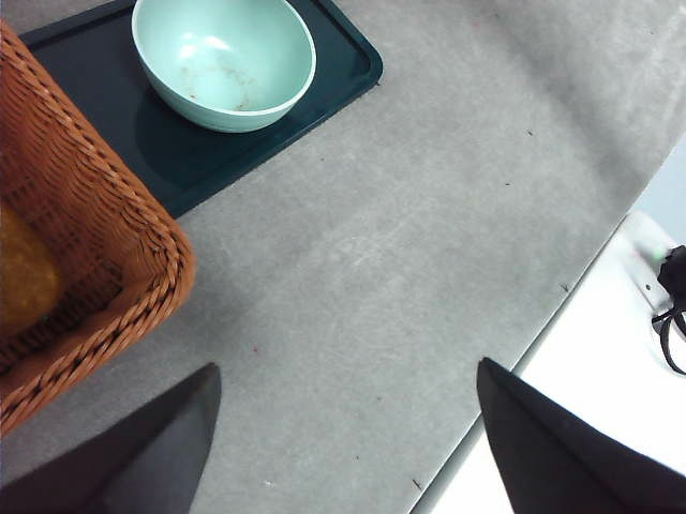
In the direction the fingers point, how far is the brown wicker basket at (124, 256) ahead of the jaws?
164 mm.

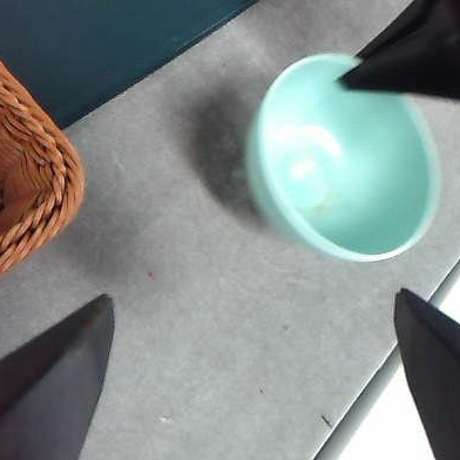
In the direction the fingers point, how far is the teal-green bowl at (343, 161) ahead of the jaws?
240 mm.

